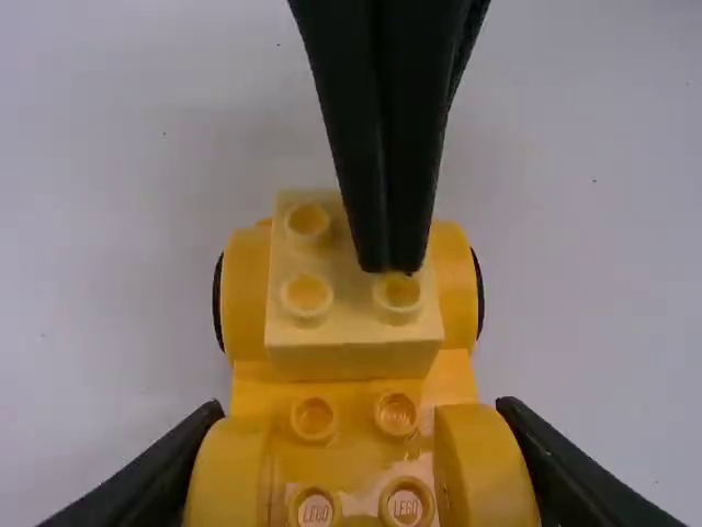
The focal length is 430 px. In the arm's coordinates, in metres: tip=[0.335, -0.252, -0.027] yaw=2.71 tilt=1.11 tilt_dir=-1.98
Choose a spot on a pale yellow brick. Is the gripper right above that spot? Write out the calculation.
Pale yellow brick: at (358, 356)
Where the gripper would land: (362, 423)
Offset right in the image ≈ 0.000 m
Offset up in the image ≈ 0.005 m
Image right, in the arm's axes = (cos(yaw), sin(yaw)) = (cos(2.71), sin(2.71)) = (-0.908, 0.418)
Image up, in the arm's axes = (-sin(yaw), cos(yaw)) = (-0.418, -0.908)
Move = offset right * image right + offset up * image up = 0.000 * (-0.908, 0.418) + 0.005 * (-0.418, -0.908) = (-0.002, -0.005) m
Target = tip + move = (0.335, -0.252) + (-0.002, -0.005) = (0.333, -0.257) m
Distance to move = sqrt((-0.002)^2 + (-0.005)^2) = 0.005 m
Lined up (within 0.02 m)? 0.005 < 0.02, so yes
